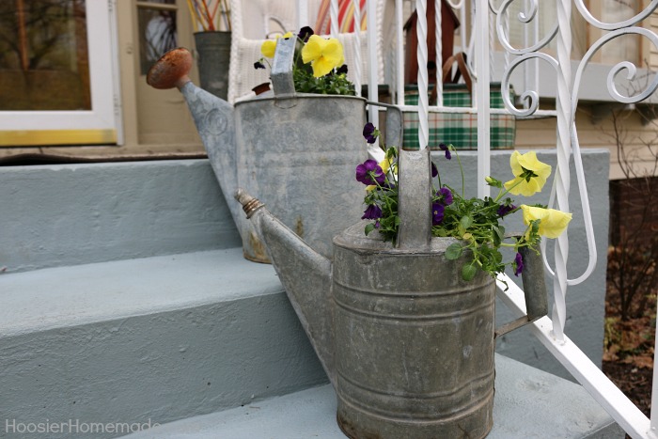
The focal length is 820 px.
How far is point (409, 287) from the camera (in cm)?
106.5
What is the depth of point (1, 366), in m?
1.108
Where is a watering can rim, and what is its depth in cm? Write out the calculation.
Position in the image: (295, 97)
Edge pixels: (233, 103), (365, 98)
Apparent size = √((365 − 233)² + (103 − 98)²) = 132 px
Actual size ≈ 22.0 cm
Distance = focal length × actual size / apparent size = 820 × 22.0 / 132 = 136.7 cm
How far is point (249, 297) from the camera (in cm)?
124.4
